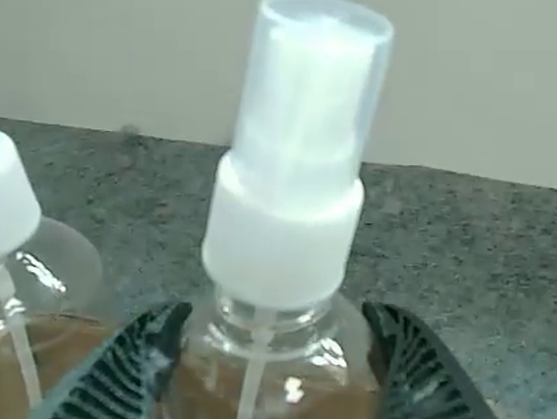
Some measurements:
Range to the spot at <434, 257>? [mm] Answer in a sentence.
Answer: The spot at <434, 257> has a depth from the camera of 254 mm.
I'd like the distance from the camera to the spot at <543, 348>. [mm] Answer in a sentence.
Answer: By my estimate, the spot at <543, 348> is 214 mm from the camera.
closest to cam between the spot at <448, 324> and the spot at <139, 402>? Answer in a sentence.
Answer: Comparing the spot at <448, 324> with the spot at <139, 402>, the nearer to the camera is the spot at <139, 402>.
What depth would a depth sensor at the camera report for the spot at <380, 241>? [mm] Answer in a sentence.
Answer: The camera sees the spot at <380, 241> at a depth of 265 mm.
Of the spot at <467, 217> and the spot at <124, 86>, which one is farther from the camera? Answer in a sentence.
Answer: As for the spot at <124, 86> and the spot at <467, 217>, the farther away is the spot at <124, 86>.
